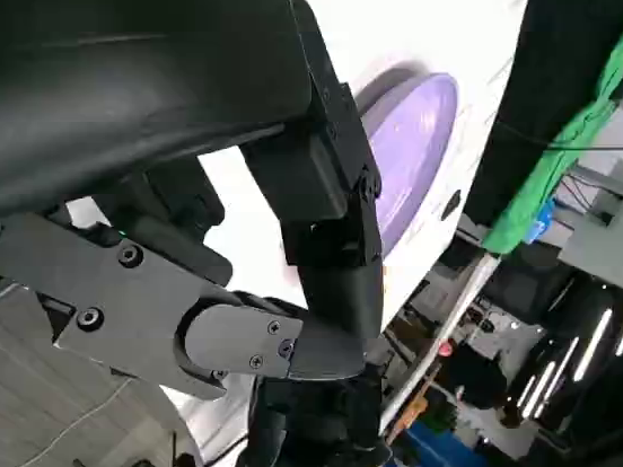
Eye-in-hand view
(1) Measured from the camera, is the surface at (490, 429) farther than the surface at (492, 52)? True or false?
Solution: true
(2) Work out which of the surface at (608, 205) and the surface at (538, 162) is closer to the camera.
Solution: Going with the surface at (538, 162).
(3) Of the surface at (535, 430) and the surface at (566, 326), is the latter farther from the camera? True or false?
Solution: false
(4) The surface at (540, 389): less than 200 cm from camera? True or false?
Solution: false
